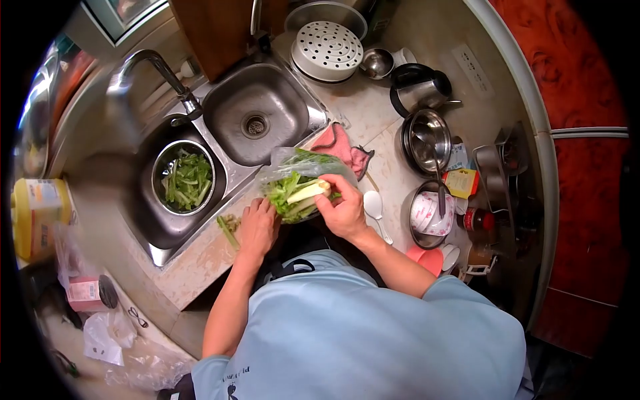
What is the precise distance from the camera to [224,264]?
1.706ft

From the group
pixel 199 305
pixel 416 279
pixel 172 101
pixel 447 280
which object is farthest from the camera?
pixel 199 305

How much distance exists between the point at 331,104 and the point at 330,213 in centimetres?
42.0

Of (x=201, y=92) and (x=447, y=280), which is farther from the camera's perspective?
(x=201, y=92)

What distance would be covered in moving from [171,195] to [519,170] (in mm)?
1188

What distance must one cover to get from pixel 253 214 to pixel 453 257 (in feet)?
2.37

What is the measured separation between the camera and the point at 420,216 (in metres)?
0.57

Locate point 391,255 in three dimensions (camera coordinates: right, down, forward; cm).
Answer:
(12.4, 10.3, 35.9)

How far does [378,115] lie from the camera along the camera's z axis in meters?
0.63

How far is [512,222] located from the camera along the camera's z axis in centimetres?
49.1

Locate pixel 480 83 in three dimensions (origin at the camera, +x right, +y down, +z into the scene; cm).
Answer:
(47.9, -35.6, 41.4)

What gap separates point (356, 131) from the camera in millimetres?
613

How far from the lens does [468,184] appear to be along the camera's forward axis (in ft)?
1.96

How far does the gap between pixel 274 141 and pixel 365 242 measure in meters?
0.53

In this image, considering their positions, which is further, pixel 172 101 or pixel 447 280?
pixel 172 101

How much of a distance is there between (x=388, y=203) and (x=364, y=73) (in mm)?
465

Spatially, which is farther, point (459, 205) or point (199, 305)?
point (459, 205)

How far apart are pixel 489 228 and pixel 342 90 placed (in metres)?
0.77

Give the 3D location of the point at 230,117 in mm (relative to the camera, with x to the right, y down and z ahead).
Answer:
(-351, -308, 664)

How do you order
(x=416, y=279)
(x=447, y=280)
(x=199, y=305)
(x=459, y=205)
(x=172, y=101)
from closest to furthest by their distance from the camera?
(x=447, y=280)
(x=416, y=279)
(x=172, y=101)
(x=199, y=305)
(x=459, y=205)

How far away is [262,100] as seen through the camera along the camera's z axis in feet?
2.21

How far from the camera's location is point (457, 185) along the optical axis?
63.3 centimetres

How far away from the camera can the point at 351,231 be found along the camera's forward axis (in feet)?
1.16
